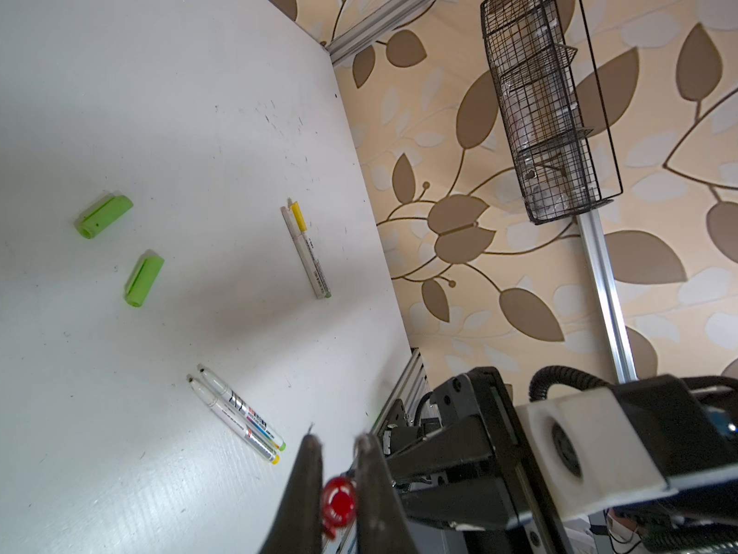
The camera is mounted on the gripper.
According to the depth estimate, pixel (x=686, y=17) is fifty-four centimetres from the camera.
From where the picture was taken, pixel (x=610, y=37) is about fifty-seven centimetres away.
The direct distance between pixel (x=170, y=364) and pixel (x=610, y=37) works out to eighty centimetres.
